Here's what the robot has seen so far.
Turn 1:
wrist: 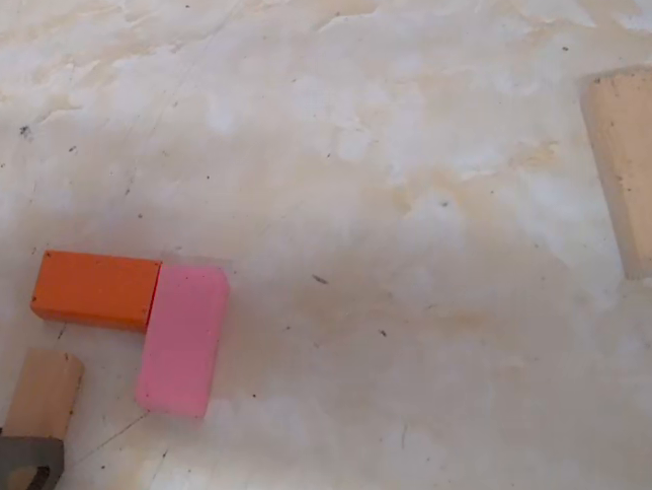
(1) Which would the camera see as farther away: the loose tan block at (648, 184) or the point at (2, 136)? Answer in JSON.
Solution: {"result": "point at (2, 136)"}
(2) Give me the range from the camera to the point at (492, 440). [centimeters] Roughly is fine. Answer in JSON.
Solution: {"result_cm": 28}
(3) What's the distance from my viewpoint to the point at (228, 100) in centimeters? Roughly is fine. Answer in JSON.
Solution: {"result_cm": 35}
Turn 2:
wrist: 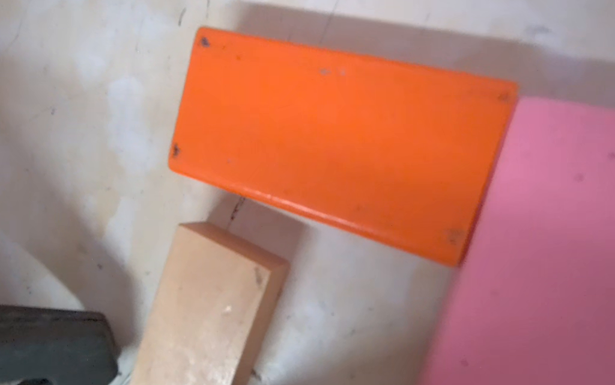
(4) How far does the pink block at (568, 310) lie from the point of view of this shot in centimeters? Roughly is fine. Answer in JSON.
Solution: {"result_cm": 7}
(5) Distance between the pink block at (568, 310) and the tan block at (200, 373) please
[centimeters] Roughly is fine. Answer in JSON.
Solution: {"result_cm": 7}
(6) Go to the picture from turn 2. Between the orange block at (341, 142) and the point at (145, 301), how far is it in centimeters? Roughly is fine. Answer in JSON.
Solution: {"result_cm": 7}
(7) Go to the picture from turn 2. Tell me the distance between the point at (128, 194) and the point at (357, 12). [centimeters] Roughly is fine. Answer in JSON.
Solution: {"result_cm": 7}
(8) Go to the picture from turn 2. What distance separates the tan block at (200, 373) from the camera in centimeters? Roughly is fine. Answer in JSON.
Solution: {"result_cm": 8}
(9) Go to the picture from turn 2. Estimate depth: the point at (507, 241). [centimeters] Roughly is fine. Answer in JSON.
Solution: {"result_cm": 7}
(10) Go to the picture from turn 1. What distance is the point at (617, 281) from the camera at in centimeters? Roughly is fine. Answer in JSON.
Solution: {"result_cm": 30}
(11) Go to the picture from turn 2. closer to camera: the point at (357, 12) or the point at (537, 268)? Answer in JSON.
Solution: {"result": "point at (537, 268)"}
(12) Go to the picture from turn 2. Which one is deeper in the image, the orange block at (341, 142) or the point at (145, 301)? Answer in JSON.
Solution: {"result": "point at (145, 301)"}
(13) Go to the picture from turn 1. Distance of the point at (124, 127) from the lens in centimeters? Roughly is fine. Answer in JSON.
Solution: {"result_cm": 35}
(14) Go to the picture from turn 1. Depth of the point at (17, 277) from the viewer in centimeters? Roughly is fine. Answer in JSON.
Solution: {"result_cm": 32}
